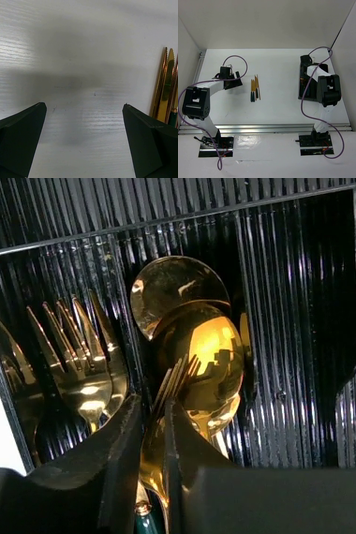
Looking down the gripper's axis, the fingertips are behind the gold fork near (178, 378) by 0.7 centimeters.
I need to move sideways to line up with the gold fork near (178, 378), and the move is 1.0 centimeters to the right.
